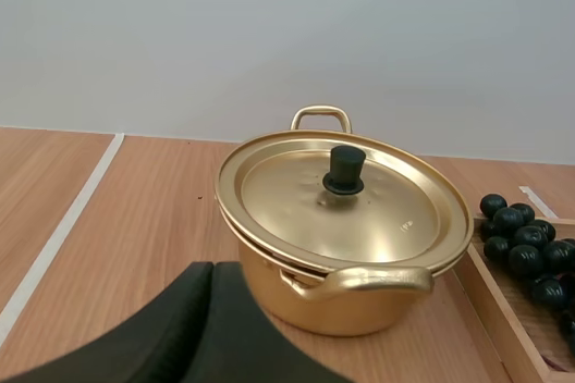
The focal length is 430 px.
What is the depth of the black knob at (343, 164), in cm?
28.4
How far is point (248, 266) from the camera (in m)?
0.28
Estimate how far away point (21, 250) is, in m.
0.32
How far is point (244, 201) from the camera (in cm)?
27.7
